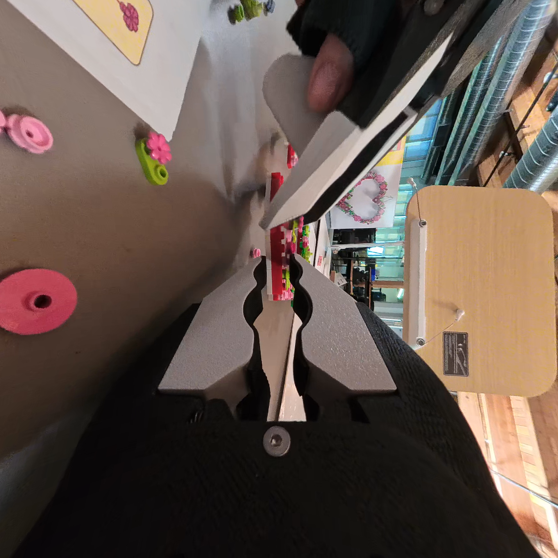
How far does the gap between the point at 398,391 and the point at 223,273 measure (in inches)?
4.18

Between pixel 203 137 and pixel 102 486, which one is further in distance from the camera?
pixel 203 137

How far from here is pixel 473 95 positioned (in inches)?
174.82

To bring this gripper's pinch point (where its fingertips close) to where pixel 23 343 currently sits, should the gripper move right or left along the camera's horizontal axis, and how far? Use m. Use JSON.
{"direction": "left", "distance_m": 0.063}

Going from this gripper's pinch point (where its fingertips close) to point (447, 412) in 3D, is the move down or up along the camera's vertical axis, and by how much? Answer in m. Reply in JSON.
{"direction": "down", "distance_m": 0.047}

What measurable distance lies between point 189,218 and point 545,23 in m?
5.545

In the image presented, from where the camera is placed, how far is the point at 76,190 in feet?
0.220

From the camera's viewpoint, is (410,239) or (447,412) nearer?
(447,412)

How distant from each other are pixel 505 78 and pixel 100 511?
5855mm

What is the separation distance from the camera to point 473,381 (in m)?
0.376

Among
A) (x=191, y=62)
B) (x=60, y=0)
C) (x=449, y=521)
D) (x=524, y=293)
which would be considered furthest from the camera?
(x=524, y=293)

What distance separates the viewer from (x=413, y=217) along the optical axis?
402 mm

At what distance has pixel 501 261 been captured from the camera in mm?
389

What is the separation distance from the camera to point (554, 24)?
319.2 cm

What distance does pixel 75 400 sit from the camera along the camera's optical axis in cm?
6.9

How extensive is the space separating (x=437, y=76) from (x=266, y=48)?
0.462ft

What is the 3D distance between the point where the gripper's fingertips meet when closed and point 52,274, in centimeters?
11.0

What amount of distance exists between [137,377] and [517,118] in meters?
5.794

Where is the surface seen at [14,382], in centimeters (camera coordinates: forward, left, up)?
(5.6, 6.4, -2.5)

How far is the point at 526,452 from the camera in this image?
367.4 centimetres

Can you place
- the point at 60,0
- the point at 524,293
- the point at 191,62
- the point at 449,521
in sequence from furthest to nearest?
the point at 524,293, the point at 191,62, the point at 60,0, the point at 449,521

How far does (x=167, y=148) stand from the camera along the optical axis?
8.8 cm

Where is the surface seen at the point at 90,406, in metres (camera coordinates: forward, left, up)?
(0.072, 0.058, -0.039)

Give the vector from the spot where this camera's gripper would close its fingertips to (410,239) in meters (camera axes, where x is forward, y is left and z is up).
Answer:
(0.244, -0.223, 0.054)

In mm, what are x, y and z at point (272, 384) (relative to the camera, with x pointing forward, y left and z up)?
(225, 7, -101)

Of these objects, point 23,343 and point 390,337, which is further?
point 390,337

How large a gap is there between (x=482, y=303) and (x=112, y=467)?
49.9cm
